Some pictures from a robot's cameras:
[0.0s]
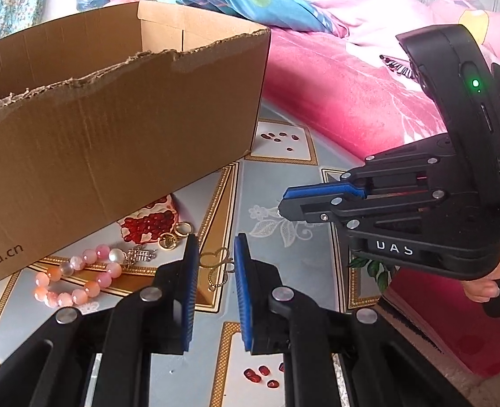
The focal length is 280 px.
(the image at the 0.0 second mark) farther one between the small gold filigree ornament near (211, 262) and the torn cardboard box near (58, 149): small gold filigree ornament
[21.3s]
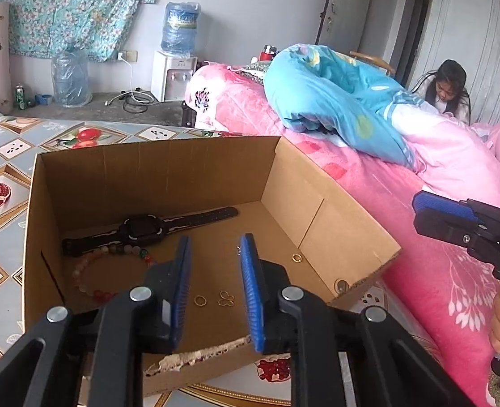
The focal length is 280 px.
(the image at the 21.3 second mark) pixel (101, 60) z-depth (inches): 63
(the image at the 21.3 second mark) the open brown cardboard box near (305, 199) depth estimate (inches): 14
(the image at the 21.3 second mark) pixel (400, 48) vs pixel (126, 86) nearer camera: pixel (126, 86)
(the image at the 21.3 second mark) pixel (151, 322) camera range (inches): 3
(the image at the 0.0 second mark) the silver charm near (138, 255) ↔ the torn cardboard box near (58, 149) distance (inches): 3
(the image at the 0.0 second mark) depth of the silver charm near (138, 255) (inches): 7
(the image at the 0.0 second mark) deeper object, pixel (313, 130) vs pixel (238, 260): pixel (313, 130)
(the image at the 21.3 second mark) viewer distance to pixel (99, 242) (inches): 11
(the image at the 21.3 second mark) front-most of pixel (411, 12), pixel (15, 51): pixel (15, 51)
